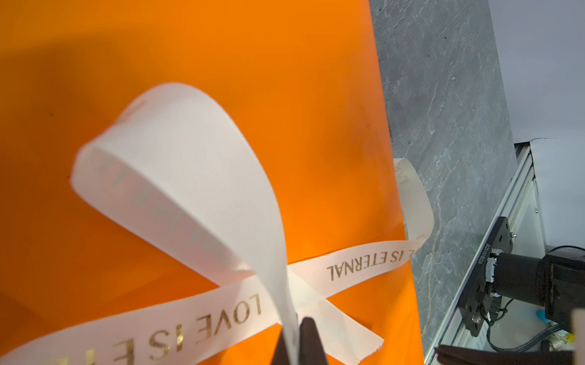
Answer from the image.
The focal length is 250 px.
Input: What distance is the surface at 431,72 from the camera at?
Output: approximately 309 millimetres
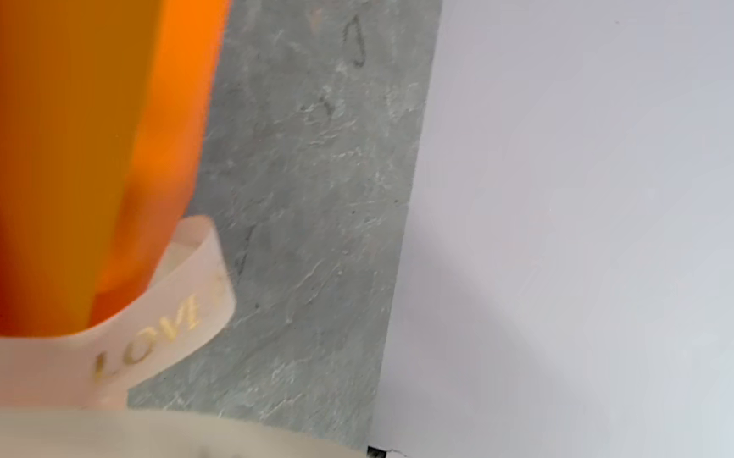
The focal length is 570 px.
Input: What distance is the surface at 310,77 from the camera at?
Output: approximately 394 millimetres
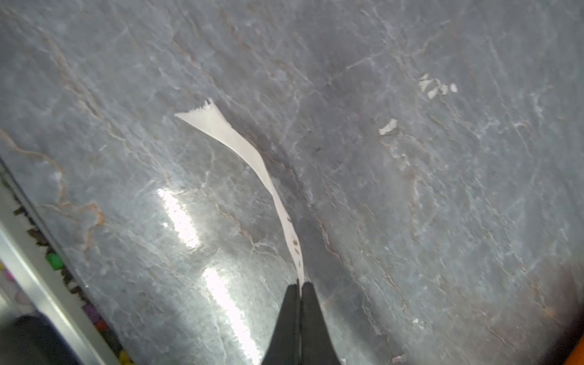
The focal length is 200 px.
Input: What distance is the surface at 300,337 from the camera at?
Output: approximately 67 millimetres
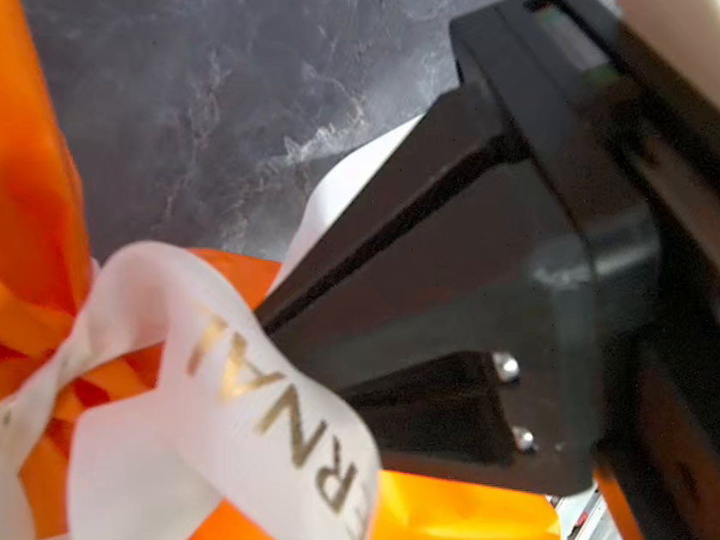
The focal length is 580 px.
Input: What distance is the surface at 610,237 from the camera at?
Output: approximately 70 millimetres
